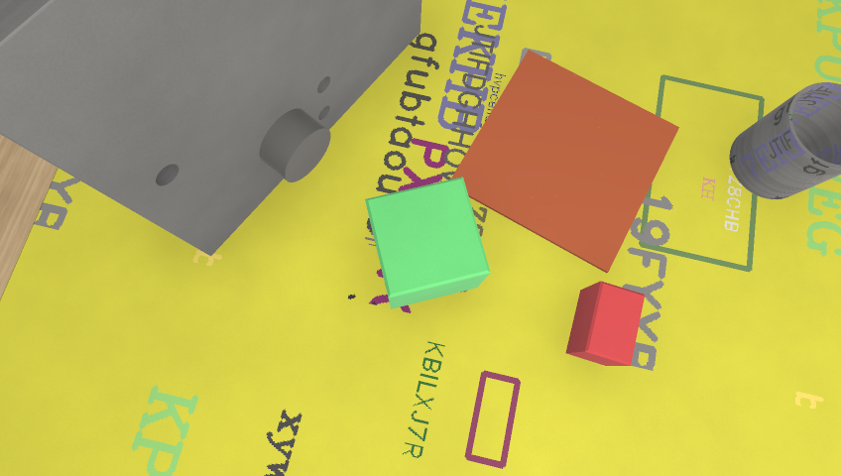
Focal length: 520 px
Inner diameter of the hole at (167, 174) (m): 0.011 m
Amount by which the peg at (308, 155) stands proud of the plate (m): 0.016 m
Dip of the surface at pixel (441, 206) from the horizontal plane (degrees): 0°
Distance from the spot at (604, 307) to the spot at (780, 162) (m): 0.123 m
